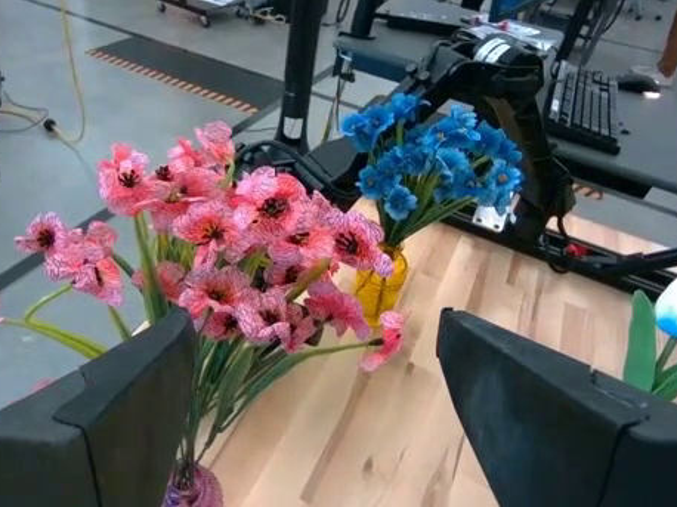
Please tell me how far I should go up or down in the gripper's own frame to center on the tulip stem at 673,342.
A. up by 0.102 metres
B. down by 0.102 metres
B.
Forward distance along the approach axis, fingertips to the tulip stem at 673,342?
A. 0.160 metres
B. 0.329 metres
A.
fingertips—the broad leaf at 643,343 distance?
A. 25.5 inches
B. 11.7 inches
B.
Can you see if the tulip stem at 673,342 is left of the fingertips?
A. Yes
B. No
B.
